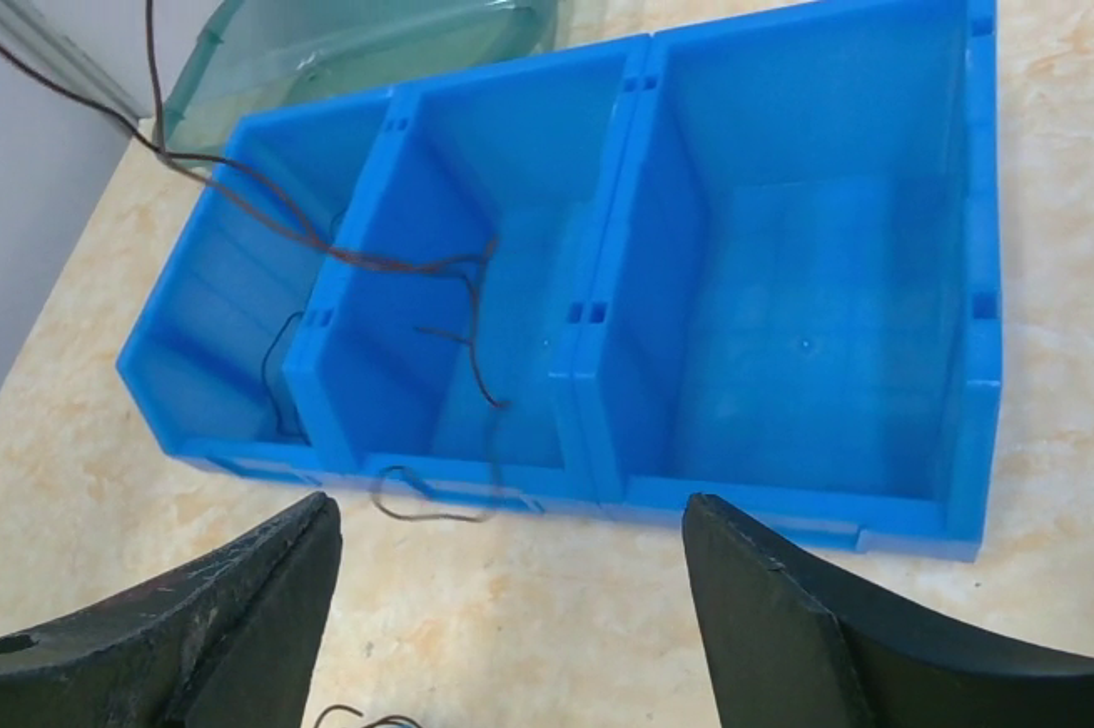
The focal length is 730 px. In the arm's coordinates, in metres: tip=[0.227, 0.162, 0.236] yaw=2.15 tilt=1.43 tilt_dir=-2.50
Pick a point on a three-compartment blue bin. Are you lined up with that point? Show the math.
Three-compartment blue bin: at (810, 510)
Going straight down, the gripper lands at: (724, 690)
Offset right in the picture ~ 0.054 m
Offset up in the picture ~ 0.055 m
Picture right, in the arm's axes = (cos(yaw), sin(yaw)) = (cos(2.15), sin(2.15)) = (-0.547, 0.837)
Picture up, in the arm's axes = (-sin(yaw), cos(yaw)) = (-0.837, -0.547)
Move = offset right * picture right + offset up * picture up = 0.054 * (-0.547, 0.837) + 0.055 * (-0.837, -0.547) = (-0.076, 0.015) m
New position = tip + move = (0.227, 0.162) + (-0.076, 0.015) = (0.151, 0.177) m
Distance to move = sqrt((-0.076)**2 + 0.015**2) = 0.077 m
Lined up (within 0.02 m)? 0.077 >= 0.02, so no
